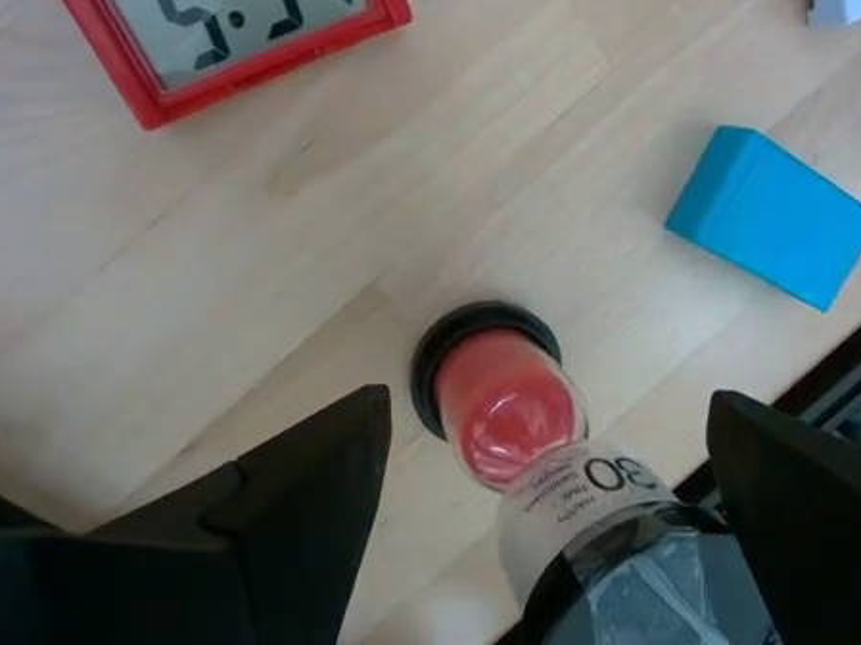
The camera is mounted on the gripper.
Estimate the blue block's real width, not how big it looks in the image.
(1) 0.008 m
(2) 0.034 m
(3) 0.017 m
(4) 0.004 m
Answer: 2
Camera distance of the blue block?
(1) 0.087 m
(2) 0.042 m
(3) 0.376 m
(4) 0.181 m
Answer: 4
